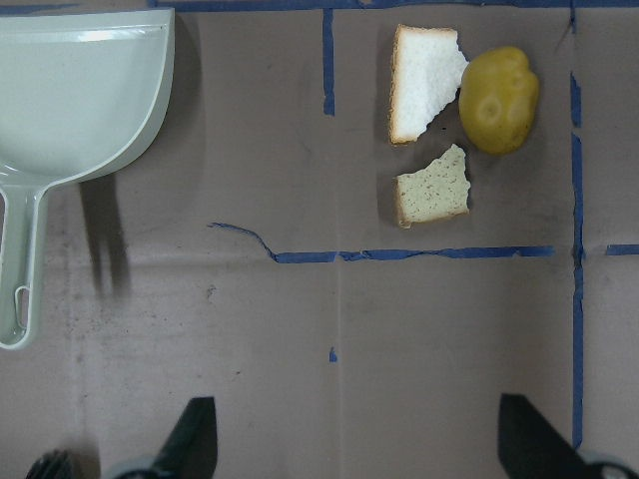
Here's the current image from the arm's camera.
**Question:** If the photo were cut along a vertical line running between the shiny pale green dustpan at <85, 79> and the bread at <429, 62>, which piece would hold the bread at <429, 62>, the left or right one?
1. left
2. right
**Answer:** 2.

**Question:** Suppose a hand presses on the camera-view right side of the shiny pale green dustpan at <85, 79> and shoves it sideways; will the shiny pale green dustpan at <85, 79> go toward the gripper or away from the gripper?
1. away from the gripper
2. toward the gripper
**Answer:** 1.

**Question:** If the bread at <429, 62> slid sideways at a constant speed, which way, left or right, would get it out of the photo sooner?
1. right
2. left
**Answer:** 1.

